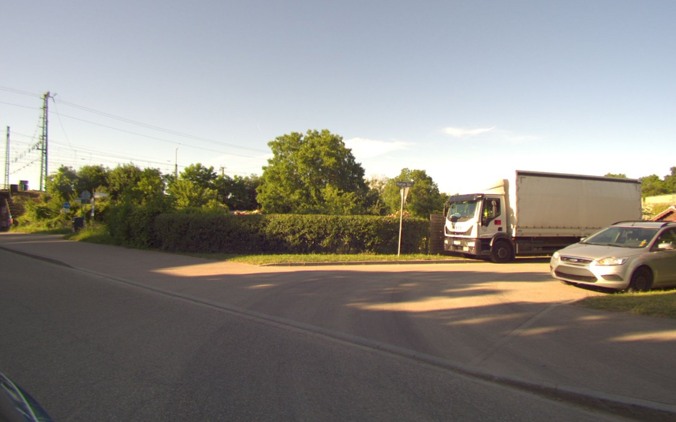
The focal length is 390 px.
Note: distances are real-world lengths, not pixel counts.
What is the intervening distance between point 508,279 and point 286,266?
6.80 m

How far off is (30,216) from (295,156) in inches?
1366

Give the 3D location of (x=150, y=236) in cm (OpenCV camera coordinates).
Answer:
(-888, 117, 1863)

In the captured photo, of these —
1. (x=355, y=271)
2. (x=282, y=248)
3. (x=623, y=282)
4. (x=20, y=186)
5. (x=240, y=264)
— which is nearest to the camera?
(x=623, y=282)

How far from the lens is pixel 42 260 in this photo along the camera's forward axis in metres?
15.8

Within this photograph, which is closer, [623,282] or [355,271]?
[623,282]

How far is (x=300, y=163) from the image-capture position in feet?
160

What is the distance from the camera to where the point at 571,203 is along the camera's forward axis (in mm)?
16457

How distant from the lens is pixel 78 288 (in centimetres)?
937

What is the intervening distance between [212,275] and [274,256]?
16.8 feet

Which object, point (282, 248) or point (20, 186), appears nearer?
point (282, 248)

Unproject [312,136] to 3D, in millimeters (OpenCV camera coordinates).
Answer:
(-3395, -9828, 53438)

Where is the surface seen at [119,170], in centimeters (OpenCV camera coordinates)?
(-3390, -602, 6096)

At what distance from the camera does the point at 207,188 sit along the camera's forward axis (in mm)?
78354

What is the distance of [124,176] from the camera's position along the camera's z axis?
199 ft

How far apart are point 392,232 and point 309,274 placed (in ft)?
19.4

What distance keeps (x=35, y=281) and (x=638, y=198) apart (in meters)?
23.0

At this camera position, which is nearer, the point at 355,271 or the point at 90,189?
the point at 355,271

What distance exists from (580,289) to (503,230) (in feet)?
22.2

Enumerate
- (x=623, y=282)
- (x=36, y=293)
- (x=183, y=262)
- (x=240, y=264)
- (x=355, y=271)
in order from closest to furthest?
1. (x=623, y=282)
2. (x=36, y=293)
3. (x=355, y=271)
4. (x=240, y=264)
5. (x=183, y=262)

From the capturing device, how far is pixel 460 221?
16053 mm

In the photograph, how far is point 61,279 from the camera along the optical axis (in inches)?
439

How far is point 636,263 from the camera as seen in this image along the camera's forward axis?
305 inches
